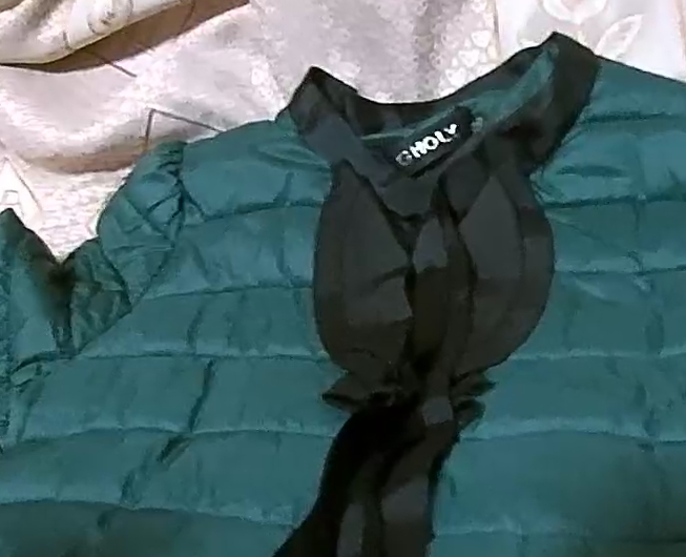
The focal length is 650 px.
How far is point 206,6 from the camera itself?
0.47 m

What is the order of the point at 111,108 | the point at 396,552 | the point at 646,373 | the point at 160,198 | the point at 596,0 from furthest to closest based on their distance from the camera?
the point at 111,108, the point at 160,198, the point at 596,0, the point at 646,373, the point at 396,552

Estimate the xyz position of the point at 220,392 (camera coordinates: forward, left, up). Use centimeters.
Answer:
(29.0, 5.7, -4.9)

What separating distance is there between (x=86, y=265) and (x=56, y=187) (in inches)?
6.16

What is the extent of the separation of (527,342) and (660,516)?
111 mm

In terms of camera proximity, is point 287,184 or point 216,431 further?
point 287,184

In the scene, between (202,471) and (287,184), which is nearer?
(202,471)

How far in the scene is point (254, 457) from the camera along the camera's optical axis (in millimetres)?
245

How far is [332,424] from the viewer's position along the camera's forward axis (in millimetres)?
254

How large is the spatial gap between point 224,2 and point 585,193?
0.31m

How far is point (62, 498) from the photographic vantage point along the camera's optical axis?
0.829 feet

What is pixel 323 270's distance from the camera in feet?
1.10

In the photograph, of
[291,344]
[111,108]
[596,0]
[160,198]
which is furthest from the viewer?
[111,108]

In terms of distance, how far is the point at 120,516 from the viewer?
23.2 centimetres

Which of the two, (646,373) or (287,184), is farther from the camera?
(287,184)

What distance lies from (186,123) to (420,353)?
10.54 inches

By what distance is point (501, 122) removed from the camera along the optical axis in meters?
0.34

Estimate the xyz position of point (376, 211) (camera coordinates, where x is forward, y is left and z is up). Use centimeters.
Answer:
(34.3, -1.7, 3.5)

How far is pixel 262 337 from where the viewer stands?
1.045 feet

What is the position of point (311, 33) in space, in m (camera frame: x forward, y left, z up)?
(0.392, 0.027, 0.156)

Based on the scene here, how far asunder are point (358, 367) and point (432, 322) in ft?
0.13

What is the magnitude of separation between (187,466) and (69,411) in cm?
9.9

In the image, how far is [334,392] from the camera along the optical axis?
0.27 m
